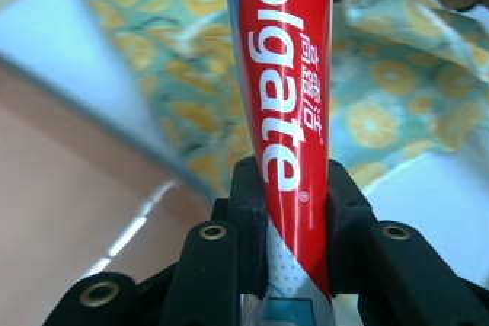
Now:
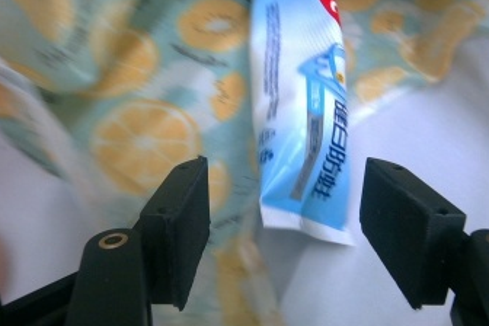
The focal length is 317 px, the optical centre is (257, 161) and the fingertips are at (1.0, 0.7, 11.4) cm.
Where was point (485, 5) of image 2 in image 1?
[484, 109]
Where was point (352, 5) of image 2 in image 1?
[397, 90]
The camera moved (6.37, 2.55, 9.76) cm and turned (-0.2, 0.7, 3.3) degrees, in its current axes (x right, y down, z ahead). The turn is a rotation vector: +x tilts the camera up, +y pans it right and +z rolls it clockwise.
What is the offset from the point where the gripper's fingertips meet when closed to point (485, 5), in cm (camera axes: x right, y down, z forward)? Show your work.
Same point in image 1: (484, 109)
Lens distortion: small
Without the rotation = (484, 109) rotated by (0.2, -0.7, -3.3) degrees = (475, 96)
Shift in y = 96 - 5 = 91 px
Pixels from centre = 96 - 161 = -65 px
Depth = (focal length * move down - pixels from centre * move ahead) / shift = (317 * 2.55 - (-65) * 9.76) / 91 = (808.35 - (-634.4)) / 91 = 1442.75 / 91 = 15.9 cm
Right of the camera: about 11.6 cm
Down from the camera: about -8.0 cm
Offset = (right, down, depth) - fingertips = (11.6, -8.0, 15.9) - (1.0, 0.7, 11.4) = (10.6, -8.7, 4.5) cm
If I closed now, would that point be between the fingertips? no
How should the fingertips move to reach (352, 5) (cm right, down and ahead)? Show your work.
Same point in image 1: (397, 90)
Lens distortion: small
Without the rotation = (397, 90) rotated by (0.2, -0.7, -3.3) degrees = (388, 81)
Shift in y = 81 - 5 = 76 px
Pixels from centre = 81 - 161 = -80 px
Depth = (focal length * move down - pixels from centre * move ahead) / shift = (317 * 2.55 - (-80) * 9.76) / 76 = (808.35 - (-780.8)) / 76 = 1589.15 / 76 = 20.9 cm
Right of the camera = (x - centre x) * depth / focal length = (352 - 257) * 20.9 / 317 = 6.3 cm
Down from the camera = (y - centre y) * depth / focal length = (5 - 161) * 20.9 / 317 = -10.3 cm
Offset = (right, down, depth) - fingertips = (6.3, -10.3, 20.9) - (1.0, 0.7, 11.4) = (5.3, -11.0, 9.5) cm
If I closed now, would that point be between the fingertips? no
